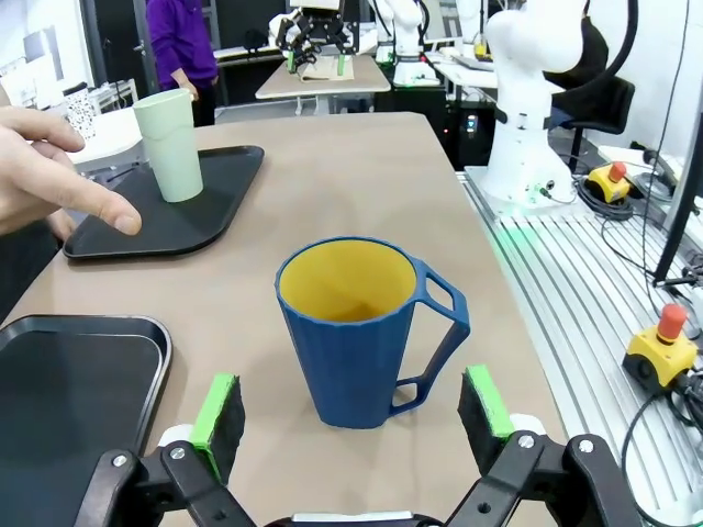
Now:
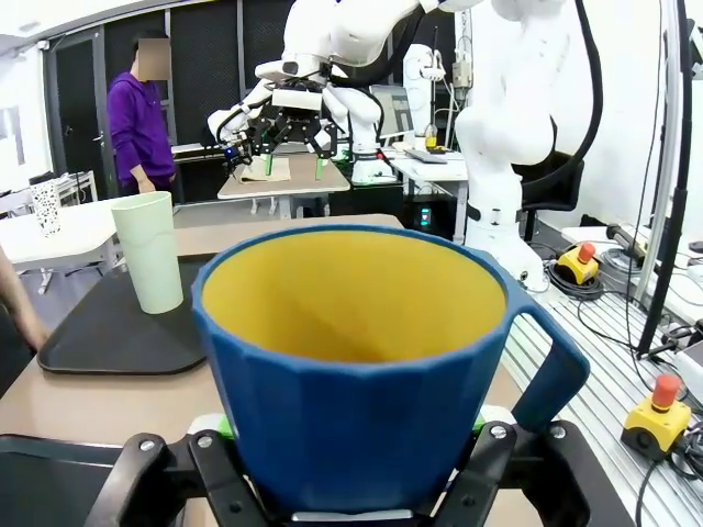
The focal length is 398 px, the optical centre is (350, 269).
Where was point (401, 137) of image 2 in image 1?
[451, 44]
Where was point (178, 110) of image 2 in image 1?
[221, 16]
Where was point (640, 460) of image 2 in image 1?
[638, 391]
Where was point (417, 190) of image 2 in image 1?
[465, 96]
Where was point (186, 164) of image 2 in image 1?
[229, 67]
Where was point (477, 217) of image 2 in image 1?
[504, 120]
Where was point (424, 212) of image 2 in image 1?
[470, 119]
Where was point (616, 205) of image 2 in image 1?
[668, 138]
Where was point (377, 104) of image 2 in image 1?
[422, 9]
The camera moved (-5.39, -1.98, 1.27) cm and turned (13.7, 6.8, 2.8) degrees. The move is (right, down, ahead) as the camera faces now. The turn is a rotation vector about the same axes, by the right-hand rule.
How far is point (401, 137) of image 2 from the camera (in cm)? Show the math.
Match in image 1: (451, 44)
Lens distortion: too large to triangulate
Depth ~ 279.6 cm
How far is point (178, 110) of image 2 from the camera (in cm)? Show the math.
Match in image 1: (221, 16)
Lens distortion: too large to triangulate
Depth ~ 396.5 cm
